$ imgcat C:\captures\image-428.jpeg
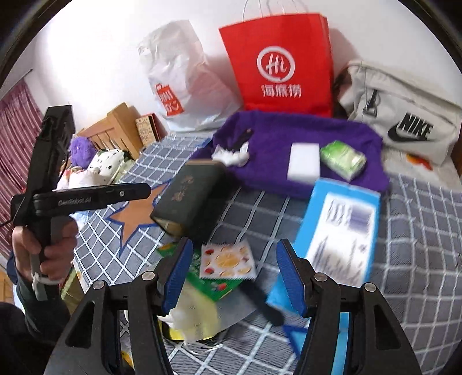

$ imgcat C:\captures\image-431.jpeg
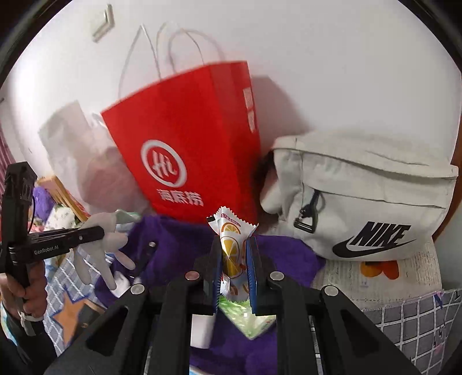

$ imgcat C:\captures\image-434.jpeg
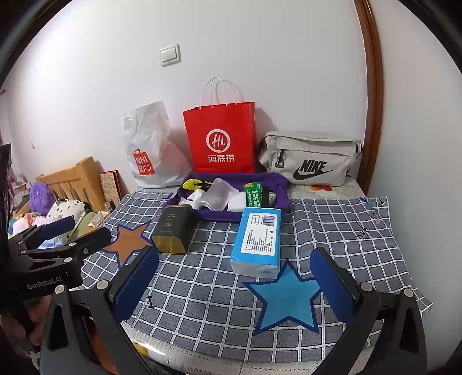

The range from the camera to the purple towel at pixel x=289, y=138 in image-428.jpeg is 359 mm.
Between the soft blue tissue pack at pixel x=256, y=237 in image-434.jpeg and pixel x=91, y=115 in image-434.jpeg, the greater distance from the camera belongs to pixel x=91, y=115 in image-434.jpeg.
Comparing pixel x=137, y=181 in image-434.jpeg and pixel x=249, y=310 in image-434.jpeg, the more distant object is pixel x=137, y=181 in image-434.jpeg.
